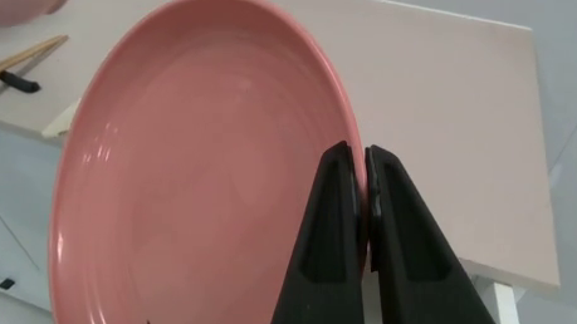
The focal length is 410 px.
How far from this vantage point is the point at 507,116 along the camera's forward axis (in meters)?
0.525

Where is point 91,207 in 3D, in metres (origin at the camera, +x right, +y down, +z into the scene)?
(-0.090, 0.021, 0.197)

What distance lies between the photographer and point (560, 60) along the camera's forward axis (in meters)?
0.770

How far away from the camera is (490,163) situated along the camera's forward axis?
45.6cm

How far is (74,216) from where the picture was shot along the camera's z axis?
19.6cm

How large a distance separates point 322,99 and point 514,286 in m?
0.331

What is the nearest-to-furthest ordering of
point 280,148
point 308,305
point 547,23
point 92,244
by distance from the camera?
point 308,305 < point 280,148 < point 92,244 < point 547,23

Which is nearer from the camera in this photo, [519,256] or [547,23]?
[519,256]

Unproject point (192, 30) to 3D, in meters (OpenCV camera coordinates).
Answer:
(-0.038, -0.053, 0.172)

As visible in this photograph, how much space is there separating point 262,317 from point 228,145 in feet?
0.226

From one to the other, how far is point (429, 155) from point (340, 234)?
16.16 inches

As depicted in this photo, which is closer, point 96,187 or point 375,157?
point 375,157

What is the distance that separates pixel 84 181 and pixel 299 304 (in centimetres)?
15.7

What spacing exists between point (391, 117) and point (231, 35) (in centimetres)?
39.3

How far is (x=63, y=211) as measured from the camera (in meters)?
0.196

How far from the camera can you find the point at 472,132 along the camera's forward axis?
49.9cm

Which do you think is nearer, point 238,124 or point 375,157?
point 375,157

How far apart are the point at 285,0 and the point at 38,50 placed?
1.391 ft

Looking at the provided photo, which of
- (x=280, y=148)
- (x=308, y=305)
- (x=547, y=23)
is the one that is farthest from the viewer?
(x=547, y=23)

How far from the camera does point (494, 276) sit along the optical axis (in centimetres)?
35.9

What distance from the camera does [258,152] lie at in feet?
0.534

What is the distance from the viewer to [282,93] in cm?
15.4

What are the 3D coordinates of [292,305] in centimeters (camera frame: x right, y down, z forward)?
(0.1, 2.6, 7.3)
